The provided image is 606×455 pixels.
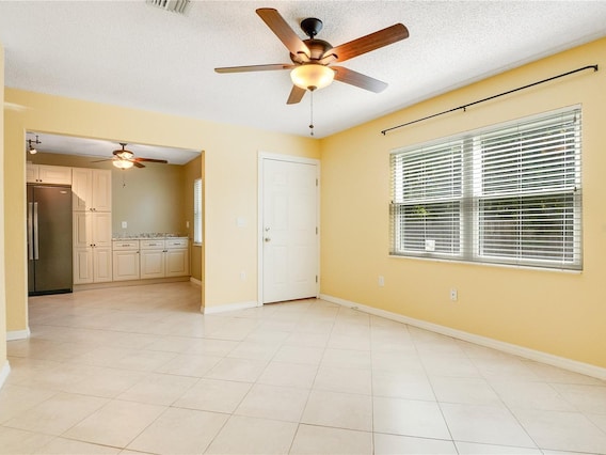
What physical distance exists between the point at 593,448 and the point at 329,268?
367cm

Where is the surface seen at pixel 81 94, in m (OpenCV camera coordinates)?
(-2.34, -1.40, 3.56)

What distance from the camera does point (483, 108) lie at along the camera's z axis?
326 centimetres

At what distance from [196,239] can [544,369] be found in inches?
232

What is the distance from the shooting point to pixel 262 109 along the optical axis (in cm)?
402

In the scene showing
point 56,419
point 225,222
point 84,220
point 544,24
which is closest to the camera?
point 56,419

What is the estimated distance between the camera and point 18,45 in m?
2.60

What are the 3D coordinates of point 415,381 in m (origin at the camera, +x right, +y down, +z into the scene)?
(0.82, 1.13, 2.50)

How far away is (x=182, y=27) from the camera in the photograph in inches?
93.9

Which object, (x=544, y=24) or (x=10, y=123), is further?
(x=10, y=123)

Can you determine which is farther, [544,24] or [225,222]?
[225,222]

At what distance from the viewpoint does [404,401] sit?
7.27 ft

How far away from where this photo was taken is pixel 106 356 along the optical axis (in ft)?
9.70

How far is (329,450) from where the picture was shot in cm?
173

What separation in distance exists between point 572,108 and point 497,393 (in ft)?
7.33

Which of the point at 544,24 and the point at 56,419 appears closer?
the point at 56,419

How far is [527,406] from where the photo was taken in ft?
7.09

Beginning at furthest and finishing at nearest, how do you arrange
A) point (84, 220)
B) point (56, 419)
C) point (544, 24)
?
1. point (84, 220)
2. point (544, 24)
3. point (56, 419)

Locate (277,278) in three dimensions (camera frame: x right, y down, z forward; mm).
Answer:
(-376, 756, 5070)

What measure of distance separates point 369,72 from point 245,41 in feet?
3.76

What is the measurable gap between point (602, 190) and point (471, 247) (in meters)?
1.14

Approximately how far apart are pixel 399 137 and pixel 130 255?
17.4ft

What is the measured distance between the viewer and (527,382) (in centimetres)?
248
